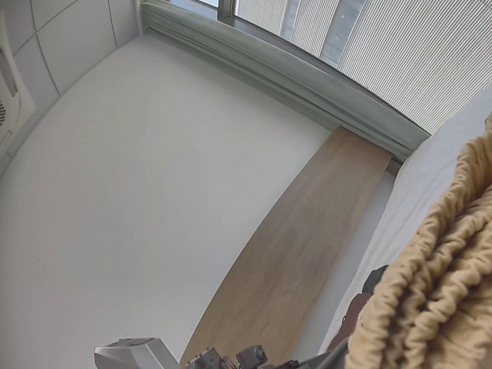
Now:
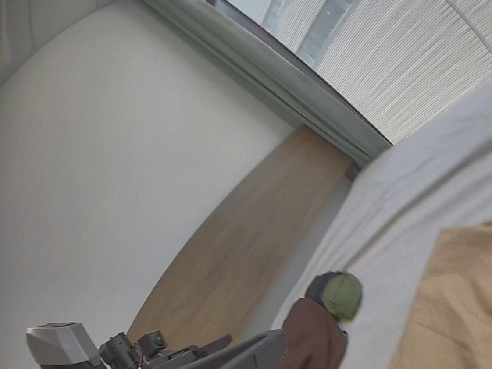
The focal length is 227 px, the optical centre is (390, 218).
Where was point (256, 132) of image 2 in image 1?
[296, 139]
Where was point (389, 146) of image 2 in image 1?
[427, 136]
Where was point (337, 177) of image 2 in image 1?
[379, 173]
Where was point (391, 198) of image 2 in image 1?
[439, 186]
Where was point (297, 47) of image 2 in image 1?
[318, 54]
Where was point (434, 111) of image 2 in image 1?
[468, 94]
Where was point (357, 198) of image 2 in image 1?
[402, 191]
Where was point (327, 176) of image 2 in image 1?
[370, 173]
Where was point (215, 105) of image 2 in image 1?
[252, 120]
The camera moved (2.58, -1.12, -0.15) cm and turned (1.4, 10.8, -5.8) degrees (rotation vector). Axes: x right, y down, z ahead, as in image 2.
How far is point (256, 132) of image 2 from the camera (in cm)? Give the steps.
Same point in image 1: (296, 139)
Lens distortion: too large to triangulate
Depth ≈ 116.2 cm
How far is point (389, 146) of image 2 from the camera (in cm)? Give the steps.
Same point in image 1: (427, 136)
Lens distortion: small
Without the rotation = (427, 136) rotated by (-1.4, -10.8, 5.8) degrees = (391, 145)
Shift in x = 391 - 389 = 2 px, too small to triangulate
Depth ≈ 130.7 cm
